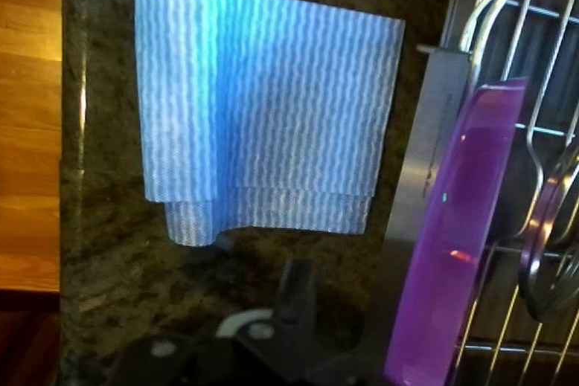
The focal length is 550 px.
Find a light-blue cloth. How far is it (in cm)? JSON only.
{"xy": [268, 68], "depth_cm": 36.3}
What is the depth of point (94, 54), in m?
0.350
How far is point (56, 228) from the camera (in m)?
1.290
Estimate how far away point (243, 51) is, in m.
0.348
